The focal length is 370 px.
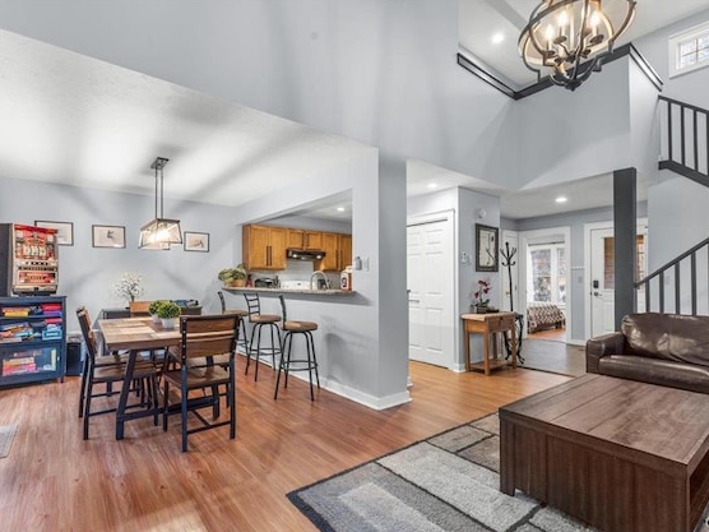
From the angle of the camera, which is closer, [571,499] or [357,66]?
[571,499]

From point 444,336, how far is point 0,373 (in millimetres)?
5193

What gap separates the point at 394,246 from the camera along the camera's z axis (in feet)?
12.0

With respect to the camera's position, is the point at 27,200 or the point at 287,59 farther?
the point at 27,200

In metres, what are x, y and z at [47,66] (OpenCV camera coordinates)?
(-1.92, -1.25, 2.24)

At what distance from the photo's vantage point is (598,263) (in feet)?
21.4

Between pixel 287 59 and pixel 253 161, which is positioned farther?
pixel 253 161

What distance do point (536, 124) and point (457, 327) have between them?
2.94m

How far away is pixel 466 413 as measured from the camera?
3.33 meters

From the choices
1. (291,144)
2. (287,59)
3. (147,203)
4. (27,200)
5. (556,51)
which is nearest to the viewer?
(556,51)

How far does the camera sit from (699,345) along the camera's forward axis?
11.1ft

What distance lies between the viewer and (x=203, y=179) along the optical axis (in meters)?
4.71

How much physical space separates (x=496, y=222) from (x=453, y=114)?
1942 mm

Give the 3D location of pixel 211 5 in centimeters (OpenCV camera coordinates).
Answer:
(-102, -185, 257)

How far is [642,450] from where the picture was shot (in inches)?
63.1

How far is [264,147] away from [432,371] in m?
3.42

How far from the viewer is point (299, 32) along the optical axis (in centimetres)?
299

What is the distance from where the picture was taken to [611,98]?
4.38m

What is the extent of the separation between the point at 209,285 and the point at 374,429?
13.9 ft

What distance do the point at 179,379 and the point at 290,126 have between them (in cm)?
219

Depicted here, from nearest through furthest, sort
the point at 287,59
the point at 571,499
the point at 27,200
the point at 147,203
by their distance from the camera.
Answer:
the point at 571,499 < the point at 287,59 < the point at 27,200 < the point at 147,203

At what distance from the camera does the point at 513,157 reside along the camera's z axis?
16.9 feet

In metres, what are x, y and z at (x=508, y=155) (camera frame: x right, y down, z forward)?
(2.08, -1.51, 5.07)
